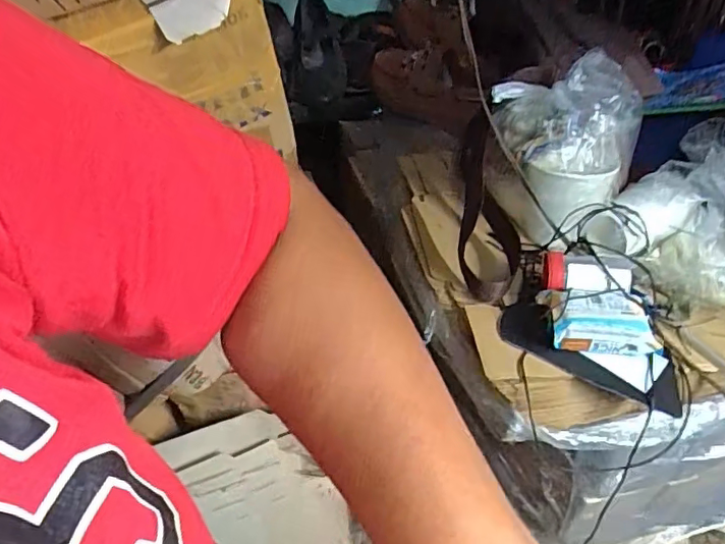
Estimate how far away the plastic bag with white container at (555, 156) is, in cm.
57.3
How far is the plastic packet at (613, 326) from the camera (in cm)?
48.0
